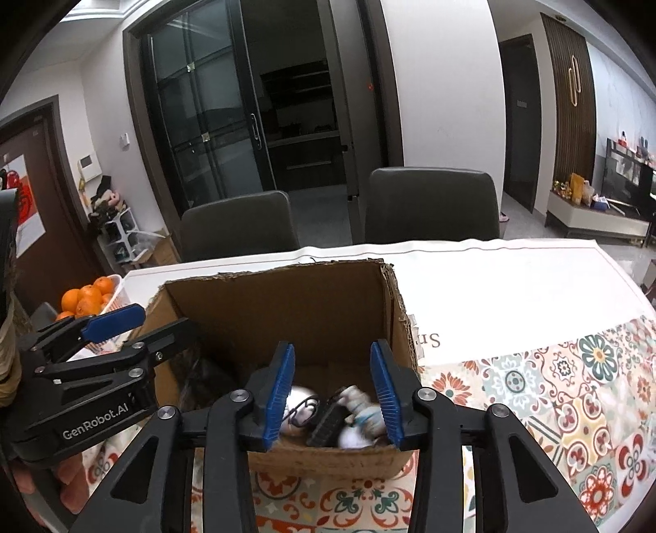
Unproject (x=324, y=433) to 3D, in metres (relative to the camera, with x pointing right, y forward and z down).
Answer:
(-0.006, 0.185, 0.127)

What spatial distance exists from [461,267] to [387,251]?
0.151m

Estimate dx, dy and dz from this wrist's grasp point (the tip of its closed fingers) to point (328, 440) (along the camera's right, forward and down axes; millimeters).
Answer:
(-4, 54, 96)

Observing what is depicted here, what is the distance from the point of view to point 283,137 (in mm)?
2811

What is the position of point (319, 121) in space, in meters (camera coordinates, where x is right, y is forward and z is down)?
(-0.157, 2.680, -1.996)

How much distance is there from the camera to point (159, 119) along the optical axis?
3.542 ft

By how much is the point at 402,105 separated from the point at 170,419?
1.308 meters

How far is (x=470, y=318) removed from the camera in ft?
1.065

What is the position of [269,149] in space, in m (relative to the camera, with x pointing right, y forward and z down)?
(-0.796, 2.844, -1.705)

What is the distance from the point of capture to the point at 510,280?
0.368 m

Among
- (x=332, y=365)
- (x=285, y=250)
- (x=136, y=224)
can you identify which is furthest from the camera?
(x=136, y=224)

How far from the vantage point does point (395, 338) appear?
18.2cm

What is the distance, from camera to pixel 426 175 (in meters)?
0.600

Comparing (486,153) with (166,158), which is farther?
(166,158)

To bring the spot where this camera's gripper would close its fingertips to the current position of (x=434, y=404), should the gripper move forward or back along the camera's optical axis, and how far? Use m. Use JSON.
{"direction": "back", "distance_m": 0.058}

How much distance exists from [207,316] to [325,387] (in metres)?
0.154

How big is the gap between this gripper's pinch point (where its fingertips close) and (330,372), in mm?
167

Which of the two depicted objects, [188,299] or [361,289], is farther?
[188,299]

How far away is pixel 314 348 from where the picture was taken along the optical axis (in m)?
0.277

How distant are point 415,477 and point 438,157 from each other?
1.305 meters

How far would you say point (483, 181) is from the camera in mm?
560

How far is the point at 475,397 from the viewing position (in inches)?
9.08

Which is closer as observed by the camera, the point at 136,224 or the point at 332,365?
the point at 332,365

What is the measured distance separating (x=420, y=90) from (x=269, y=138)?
249.4cm

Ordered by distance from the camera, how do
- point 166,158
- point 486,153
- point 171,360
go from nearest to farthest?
point 171,360
point 486,153
point 166,158

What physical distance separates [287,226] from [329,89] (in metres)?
2.870

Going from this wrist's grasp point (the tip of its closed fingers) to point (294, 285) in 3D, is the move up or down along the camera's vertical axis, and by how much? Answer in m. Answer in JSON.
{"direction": "up", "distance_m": 0.034}
